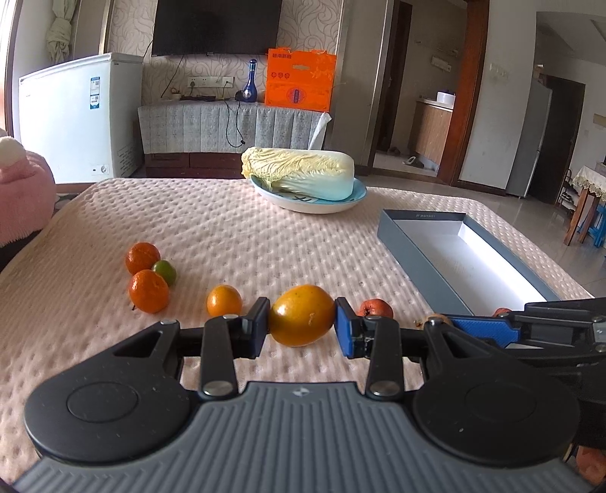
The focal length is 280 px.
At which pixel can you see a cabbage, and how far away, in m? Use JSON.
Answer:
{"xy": [300, 173], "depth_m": 0.458}

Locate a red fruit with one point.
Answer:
(376,308)

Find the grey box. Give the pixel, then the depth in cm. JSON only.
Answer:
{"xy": [421, 216], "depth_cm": 41.7}

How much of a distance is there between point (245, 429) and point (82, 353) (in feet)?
0.738

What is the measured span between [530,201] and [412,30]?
2.727 metres

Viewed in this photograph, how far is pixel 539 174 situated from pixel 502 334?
14.303ft

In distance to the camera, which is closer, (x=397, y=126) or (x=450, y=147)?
(x=450, y=147)

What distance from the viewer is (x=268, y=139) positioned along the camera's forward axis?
170.7 cm

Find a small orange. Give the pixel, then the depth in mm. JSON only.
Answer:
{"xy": [223, 300], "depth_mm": 232}

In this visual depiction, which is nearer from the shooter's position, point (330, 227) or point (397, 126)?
point (330, 227)

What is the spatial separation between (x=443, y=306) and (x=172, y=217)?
0.379m

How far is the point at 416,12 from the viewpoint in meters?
2.527

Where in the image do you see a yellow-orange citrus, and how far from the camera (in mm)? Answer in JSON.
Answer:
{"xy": [301, 315], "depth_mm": 136}

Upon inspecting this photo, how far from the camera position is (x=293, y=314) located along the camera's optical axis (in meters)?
0.137

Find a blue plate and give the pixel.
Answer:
(353, 201)

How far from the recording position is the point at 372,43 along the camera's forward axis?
178.0 cm

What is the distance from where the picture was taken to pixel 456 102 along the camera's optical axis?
2.306 m

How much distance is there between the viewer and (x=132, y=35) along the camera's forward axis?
1472mm

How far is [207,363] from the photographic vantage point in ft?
0.228

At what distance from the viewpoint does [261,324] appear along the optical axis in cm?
12.3

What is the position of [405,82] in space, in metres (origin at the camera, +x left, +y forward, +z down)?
(-1.323, 3.063, -1.979)

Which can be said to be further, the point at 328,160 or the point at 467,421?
the point at 328,160

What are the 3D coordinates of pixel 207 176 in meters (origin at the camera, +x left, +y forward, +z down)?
(0.625, 1.775, -0.404)
